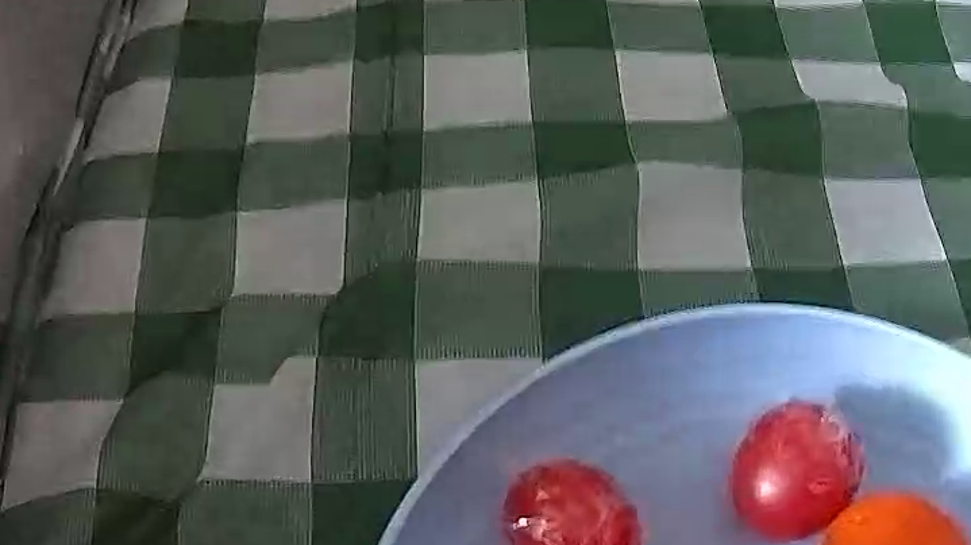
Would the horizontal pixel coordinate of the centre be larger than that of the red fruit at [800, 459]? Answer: no
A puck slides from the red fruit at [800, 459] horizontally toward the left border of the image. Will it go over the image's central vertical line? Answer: yes
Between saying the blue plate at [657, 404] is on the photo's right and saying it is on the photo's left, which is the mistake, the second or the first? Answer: the second
